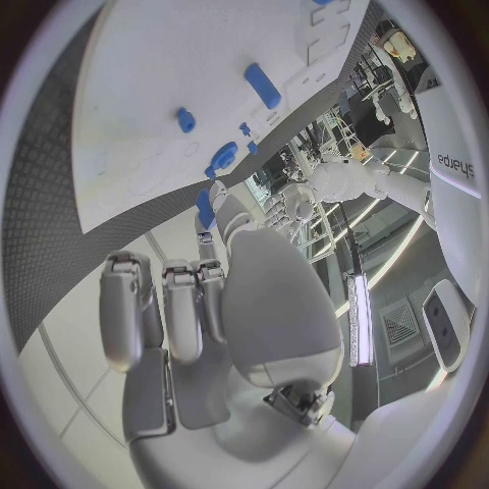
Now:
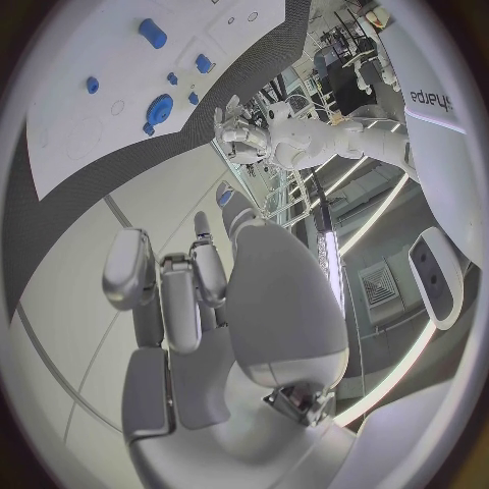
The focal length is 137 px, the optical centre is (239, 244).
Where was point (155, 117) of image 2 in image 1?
[220, 163]
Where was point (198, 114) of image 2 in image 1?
[248, 158]
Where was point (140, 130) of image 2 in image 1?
[201, 173]
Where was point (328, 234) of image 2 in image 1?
[358, 278]
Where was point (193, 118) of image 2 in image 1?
[243, 162]
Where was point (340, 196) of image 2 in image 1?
[362, 230]
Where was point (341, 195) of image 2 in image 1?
[363, 229]
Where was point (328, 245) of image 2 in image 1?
[358, 289]
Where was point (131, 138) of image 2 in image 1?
[192, 179]
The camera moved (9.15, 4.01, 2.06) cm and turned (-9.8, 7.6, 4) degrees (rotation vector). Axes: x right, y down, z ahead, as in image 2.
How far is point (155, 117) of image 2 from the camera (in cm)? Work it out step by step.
Same point in image 1: (220, 163)
Lens distortion: too large to triangulate
Depth by eye ≈ 20.0 cm
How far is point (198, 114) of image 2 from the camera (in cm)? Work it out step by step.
Same point in image 1: (248, 158)
Lens distortion: too large to triangulate
Depth by eye ≈ 36.3 cm
